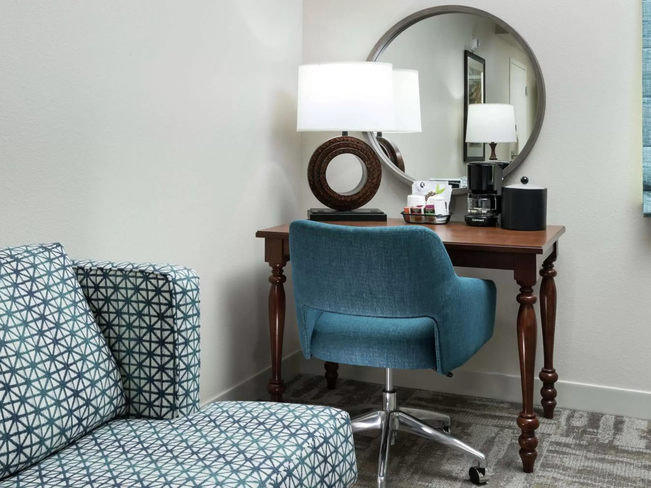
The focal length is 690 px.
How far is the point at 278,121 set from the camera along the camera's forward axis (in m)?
2.75

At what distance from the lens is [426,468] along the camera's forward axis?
2082mm

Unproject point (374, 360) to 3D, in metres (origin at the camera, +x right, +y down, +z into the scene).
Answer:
(0.13, 0.32, 1.91)

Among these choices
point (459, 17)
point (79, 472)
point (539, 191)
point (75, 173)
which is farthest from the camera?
point (459, 17)

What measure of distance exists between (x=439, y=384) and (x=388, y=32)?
4.70ft

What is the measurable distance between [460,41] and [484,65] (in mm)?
130

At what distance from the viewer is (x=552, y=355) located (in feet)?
8.19

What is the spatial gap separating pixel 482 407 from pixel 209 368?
1.05 m

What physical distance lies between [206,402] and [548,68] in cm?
171

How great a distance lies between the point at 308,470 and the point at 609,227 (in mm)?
1707

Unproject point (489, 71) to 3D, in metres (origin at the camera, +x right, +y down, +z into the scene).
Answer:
(0.62, -0.65, 2.62)

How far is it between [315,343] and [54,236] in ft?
2.55

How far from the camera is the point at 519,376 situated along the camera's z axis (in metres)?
2.71

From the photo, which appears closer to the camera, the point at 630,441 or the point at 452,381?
the point at 630,441

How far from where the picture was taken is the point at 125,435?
1.33 m

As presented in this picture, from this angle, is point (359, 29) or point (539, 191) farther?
point (359, 29)

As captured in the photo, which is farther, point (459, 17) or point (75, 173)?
point (459, 17)

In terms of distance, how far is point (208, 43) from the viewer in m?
2.28

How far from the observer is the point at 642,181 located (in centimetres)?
242

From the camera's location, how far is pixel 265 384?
9.02 feet

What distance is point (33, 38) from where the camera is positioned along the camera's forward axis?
1620mm

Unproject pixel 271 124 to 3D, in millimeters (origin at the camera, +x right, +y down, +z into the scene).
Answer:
(-212, -468, 2702)

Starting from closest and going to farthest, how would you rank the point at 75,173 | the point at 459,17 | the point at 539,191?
the point at 75,173 < the point at 539,191 < the point at 459,17
